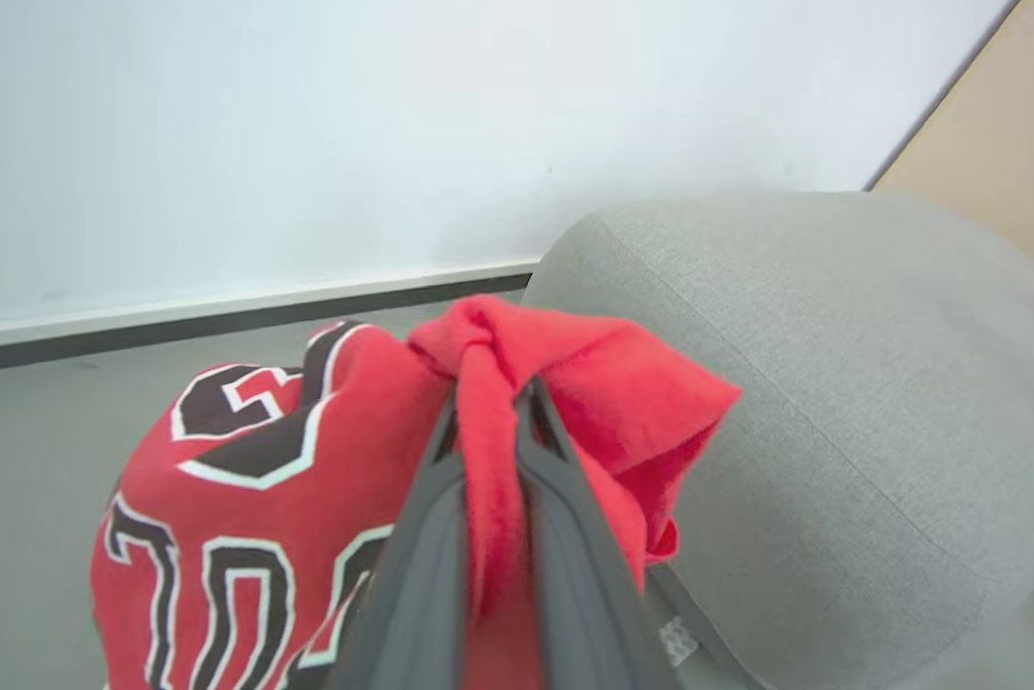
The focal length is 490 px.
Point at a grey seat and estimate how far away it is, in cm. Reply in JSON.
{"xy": [849, 367], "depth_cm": 44.5}
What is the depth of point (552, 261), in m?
0.617
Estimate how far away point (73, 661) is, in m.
0.417
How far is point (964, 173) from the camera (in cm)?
126.4
